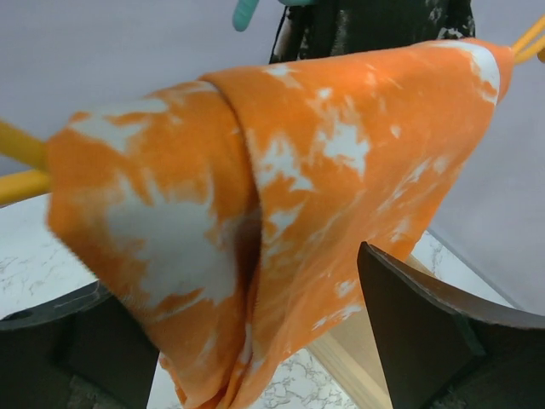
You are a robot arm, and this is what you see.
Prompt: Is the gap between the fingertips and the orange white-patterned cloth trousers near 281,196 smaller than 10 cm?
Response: yes

